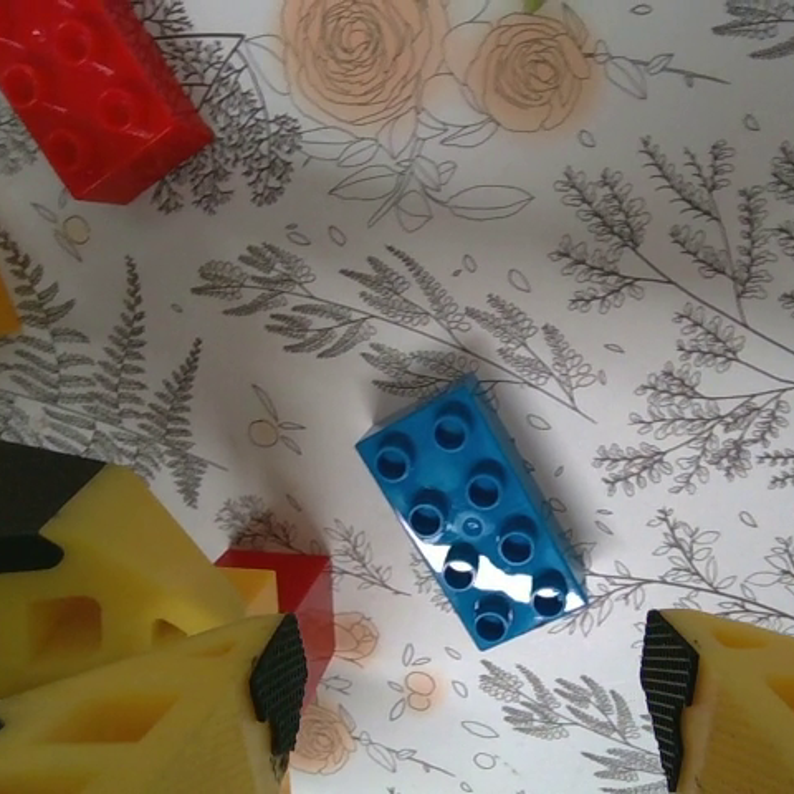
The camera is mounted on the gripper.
Prompt: Distance the end effector must still advance to come level with the blue brick?
Options: 0.061 m | 0.042 m
Response: 0.061 m

